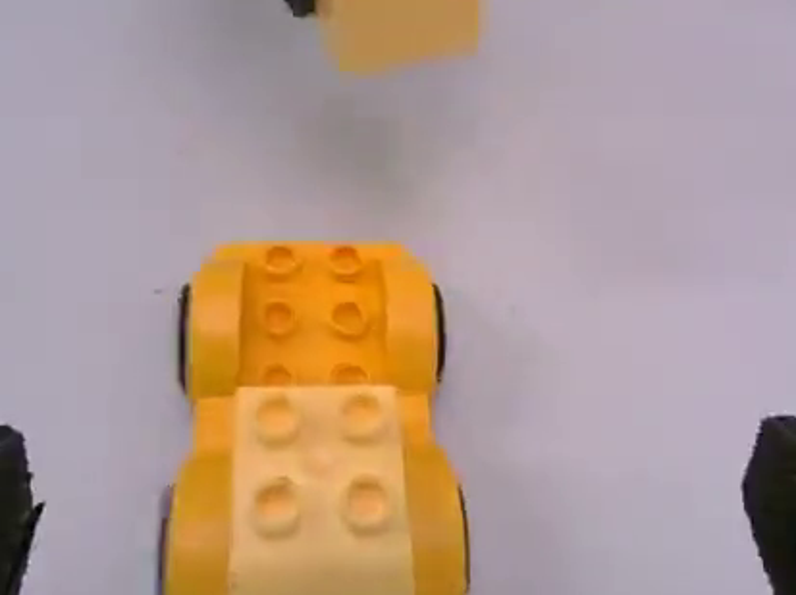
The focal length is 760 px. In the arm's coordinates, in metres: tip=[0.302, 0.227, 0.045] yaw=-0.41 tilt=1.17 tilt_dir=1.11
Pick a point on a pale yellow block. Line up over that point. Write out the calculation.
Pale yellow block: pixel (318, 565)
Spot straight below the gripper: (359, 568)
Error right in the picture ≈ -0.007 m
Error up in the picture ≈ 0.000 m
Picture right, in the arm's axes = (cos(yaw), sin(yaw)) = (cos(-0.41), sin(-0.41)) = (0.917, -0.399)
Picture up, in the arm's axes = (-sin(yaw), cos(yaw)) = (0.399, 0.917)
Move = error right × picture right + error up × picture up = -0.007 × (0.917, -0.399) + 0.000 × (0.399, 0.917) = (-0.006, 0.003) m
Goal = tip + move = (0.302, 0.227) + (-0.006, 0.003) = (0.296, 0.230) m
Length of the move = √((-0.006)² + 0.003²) = 0.007 m
Lined up to begin with (within 0.02 m)? 0.007 < 0.02, so yes
